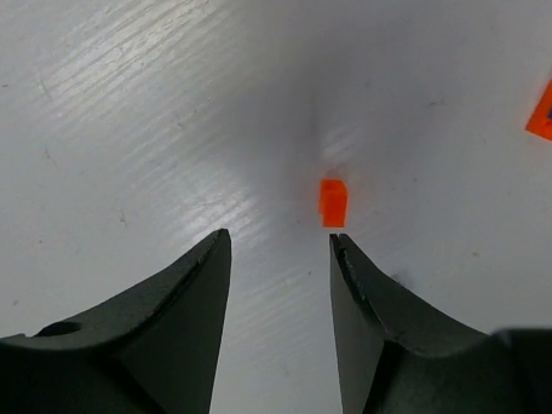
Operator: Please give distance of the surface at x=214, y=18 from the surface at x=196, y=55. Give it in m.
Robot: Looks like 0.016 m.
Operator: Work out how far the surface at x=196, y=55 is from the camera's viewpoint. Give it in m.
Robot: About 0.184 m from the camera.
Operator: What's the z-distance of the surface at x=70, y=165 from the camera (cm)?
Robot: I'd say 20.0 cm.
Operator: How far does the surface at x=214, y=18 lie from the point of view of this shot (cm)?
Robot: Close to 17.9 cm.
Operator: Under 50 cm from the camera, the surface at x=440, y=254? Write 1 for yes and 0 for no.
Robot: 1
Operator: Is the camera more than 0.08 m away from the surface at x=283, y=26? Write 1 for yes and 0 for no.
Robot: 1
